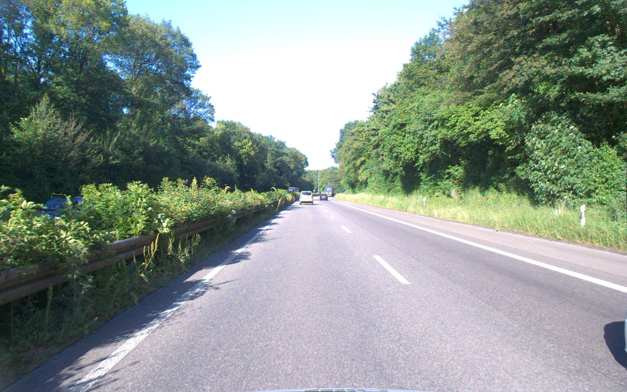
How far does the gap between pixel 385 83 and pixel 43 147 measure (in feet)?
161

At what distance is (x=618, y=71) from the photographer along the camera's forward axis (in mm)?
19520

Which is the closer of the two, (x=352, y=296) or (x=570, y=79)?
(x=352, y=296)

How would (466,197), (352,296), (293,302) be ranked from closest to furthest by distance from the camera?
(293,302) → (352,296) → (466,197)

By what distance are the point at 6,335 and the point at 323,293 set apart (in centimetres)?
415

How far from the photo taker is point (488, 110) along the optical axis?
2936cm

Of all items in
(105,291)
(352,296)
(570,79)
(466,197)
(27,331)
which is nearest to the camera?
(27,331)

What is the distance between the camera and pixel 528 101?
79.7 ft

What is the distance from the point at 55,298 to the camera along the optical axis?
6.52 m

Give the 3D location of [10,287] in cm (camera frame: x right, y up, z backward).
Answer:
(-295, -86, -504)

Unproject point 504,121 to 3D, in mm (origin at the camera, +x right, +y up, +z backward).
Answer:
(10083, 3705, -28564)

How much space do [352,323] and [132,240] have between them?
4.10 meters

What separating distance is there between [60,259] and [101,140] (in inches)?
2211

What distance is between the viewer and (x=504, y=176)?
33249mm

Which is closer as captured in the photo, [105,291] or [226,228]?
[105,291]

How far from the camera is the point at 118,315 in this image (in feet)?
21.4

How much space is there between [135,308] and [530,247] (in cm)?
1171

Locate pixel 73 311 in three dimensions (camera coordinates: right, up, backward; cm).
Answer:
(-265, -122, -570)

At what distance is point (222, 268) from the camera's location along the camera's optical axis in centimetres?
1053

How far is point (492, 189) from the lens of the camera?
3492 centimetres

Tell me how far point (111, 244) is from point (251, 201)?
18.8m

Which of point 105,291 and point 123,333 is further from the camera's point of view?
point 105,291

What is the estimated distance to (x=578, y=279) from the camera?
31.2ft
